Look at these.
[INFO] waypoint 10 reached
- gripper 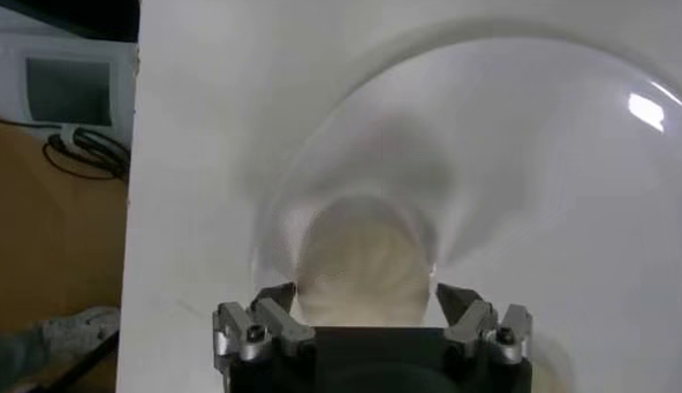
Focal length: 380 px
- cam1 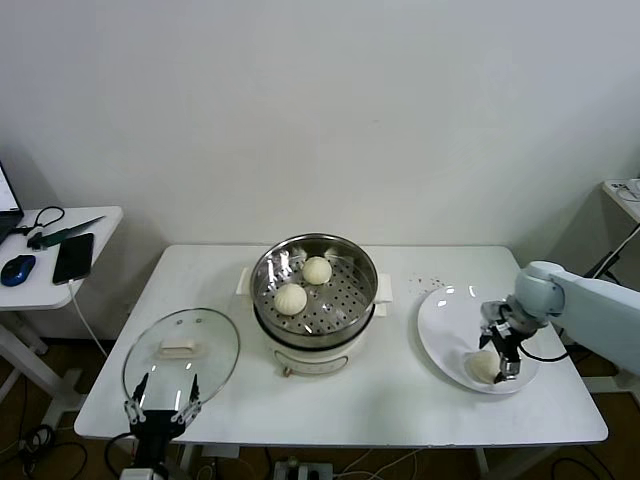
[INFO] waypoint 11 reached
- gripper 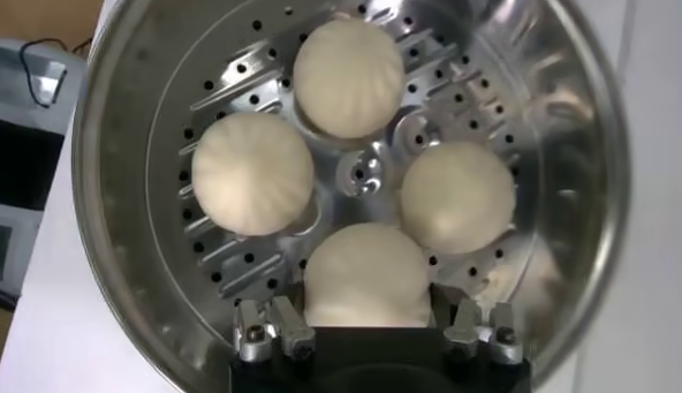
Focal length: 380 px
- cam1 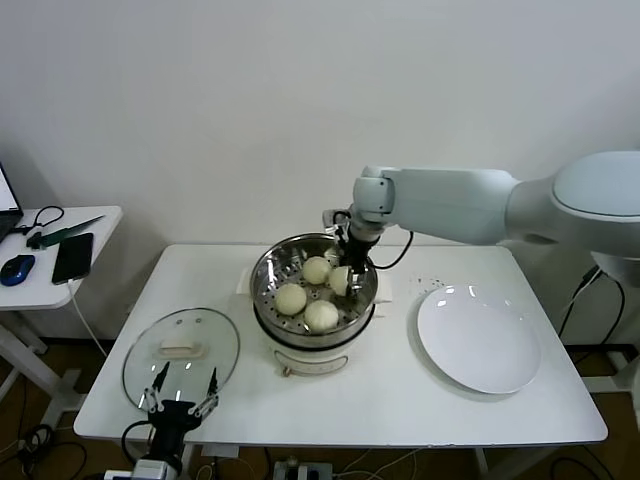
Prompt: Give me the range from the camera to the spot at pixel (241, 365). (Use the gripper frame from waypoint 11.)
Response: Around 14.0 cm.

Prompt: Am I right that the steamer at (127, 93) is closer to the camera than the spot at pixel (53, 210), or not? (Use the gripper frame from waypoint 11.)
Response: Yes.

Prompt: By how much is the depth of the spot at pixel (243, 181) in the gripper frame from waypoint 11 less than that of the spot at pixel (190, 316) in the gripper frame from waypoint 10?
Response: 4.7 cm.

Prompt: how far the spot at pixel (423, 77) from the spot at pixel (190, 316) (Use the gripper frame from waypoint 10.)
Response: Around 21.7 cm.

